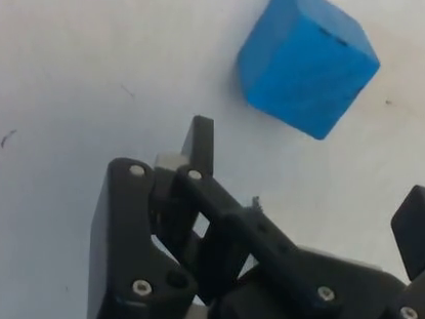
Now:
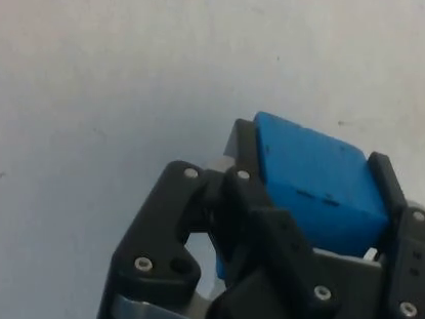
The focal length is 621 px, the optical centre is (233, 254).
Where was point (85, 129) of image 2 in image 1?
[113, 89]
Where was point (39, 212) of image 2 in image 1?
[50, 179]
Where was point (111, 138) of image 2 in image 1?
[140, 102]
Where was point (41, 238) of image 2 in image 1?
[48, 207]
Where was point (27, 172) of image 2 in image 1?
[41, 133]
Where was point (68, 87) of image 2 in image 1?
[99, 40]
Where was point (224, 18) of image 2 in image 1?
out of view
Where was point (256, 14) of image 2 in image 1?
out of view
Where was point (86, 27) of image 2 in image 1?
out of view
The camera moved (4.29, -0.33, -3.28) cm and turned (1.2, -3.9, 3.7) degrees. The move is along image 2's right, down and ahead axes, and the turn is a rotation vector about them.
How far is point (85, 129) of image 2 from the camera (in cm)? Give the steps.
In image 1: (113, 89)
Lens distortion: small
Without the rotation = (113, 89) rotated by (-1.2, 3.9, -3.7) degrees = (147, 111)
Parallax in x = 147 − 85 = 62 px
Pixels from centre = 147 − 233 = -86 px
Depth = (focal length × move right − pixels from centre × move ahead) ÷ parallax = (621 × 4.29 − (-86) × (-3.28)) ÷ 62 = (2664.09 − 282.08) ÷ 62 = 2382.01 ÷ 62 = 38.4 cm
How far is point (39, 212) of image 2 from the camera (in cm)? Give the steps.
In image 1: (50, 179)
Lens distortion: small
Without the rotation = (50, 179) rotated by (-1.2, 3.9, -3.7) degrees = (91, 204)
Parallax in x = 91 − 39 = 52 px
Pixels from centre = 91 − 233 = -142 px
Depth = (focal length × move right − pixels from centre × move ahead) ÷ parallax = (621 × 4.29 − (-142) × (-3.28)) ÷ 52 = (2664.09 − 465.76) ÷ 52 = 2198.33 ÷ 52 = 42.3 cm
